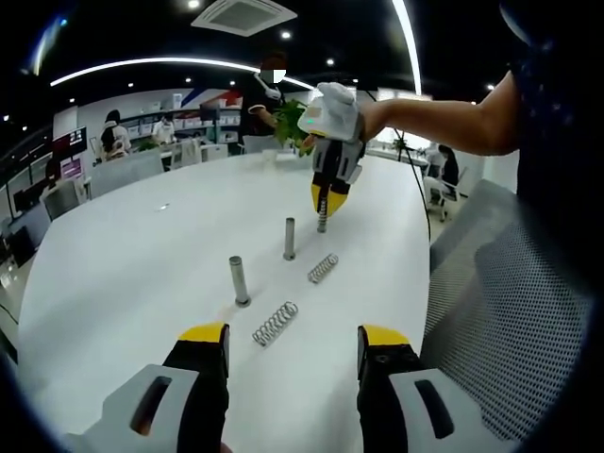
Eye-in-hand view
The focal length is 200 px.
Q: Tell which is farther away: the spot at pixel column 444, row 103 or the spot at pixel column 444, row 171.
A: spot at pixel column 444, row 171
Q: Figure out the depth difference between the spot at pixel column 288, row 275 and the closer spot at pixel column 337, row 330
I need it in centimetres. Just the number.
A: 7.1
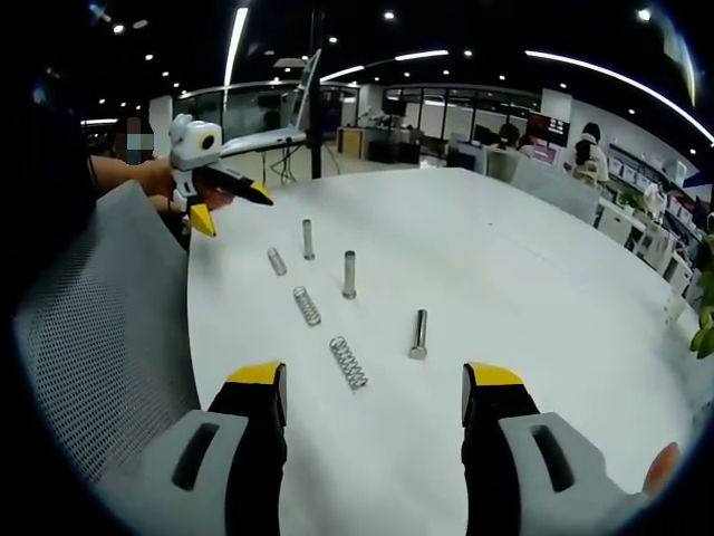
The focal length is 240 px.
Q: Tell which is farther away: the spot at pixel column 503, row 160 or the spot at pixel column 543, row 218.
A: spot at pixel column 503, row 160
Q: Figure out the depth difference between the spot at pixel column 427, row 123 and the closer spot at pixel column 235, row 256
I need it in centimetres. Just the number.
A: 447.8
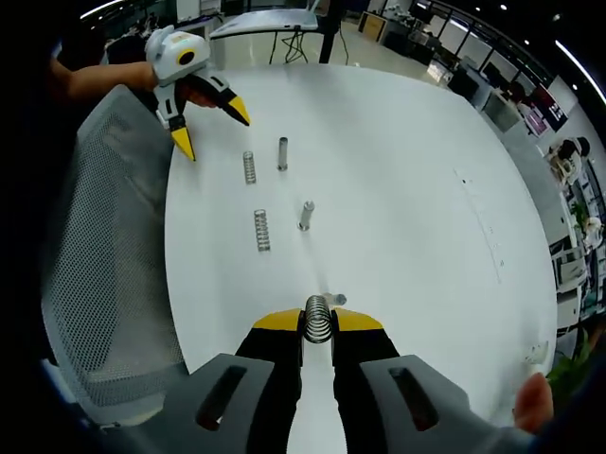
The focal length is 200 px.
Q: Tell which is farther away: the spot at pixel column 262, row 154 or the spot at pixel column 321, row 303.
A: spot at pixel column 262, row 154
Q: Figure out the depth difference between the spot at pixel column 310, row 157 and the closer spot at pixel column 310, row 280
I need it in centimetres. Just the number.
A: 7.5
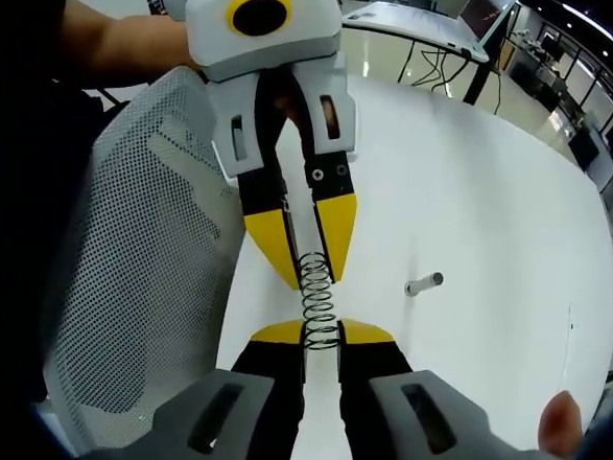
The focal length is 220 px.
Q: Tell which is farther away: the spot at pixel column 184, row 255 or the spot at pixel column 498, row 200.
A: spot at pixel column 498, row 200
